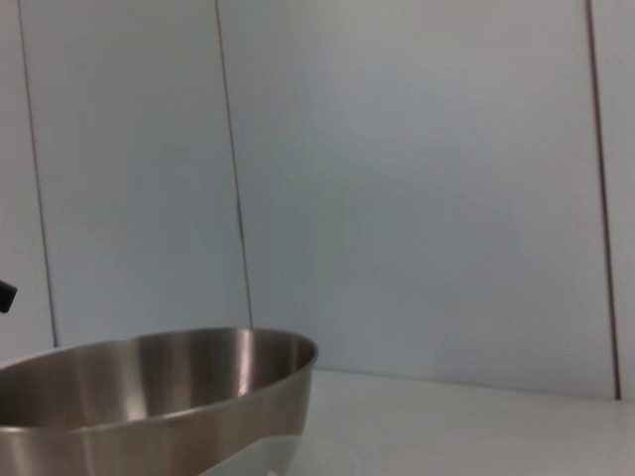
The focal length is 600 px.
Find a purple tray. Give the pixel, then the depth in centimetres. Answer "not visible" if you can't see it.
not visible
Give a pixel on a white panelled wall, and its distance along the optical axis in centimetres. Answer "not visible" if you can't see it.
column 417, row 178, 59.6 centimeters
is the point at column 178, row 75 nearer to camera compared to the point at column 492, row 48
Nope.
